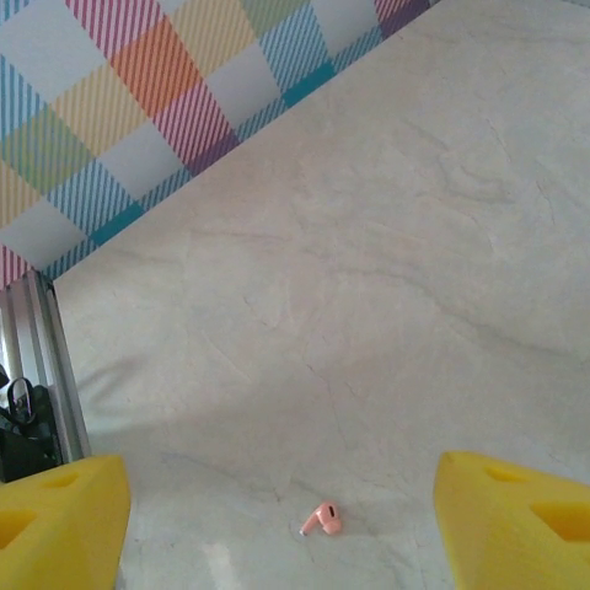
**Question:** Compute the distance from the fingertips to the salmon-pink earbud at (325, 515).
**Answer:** 285 mm.

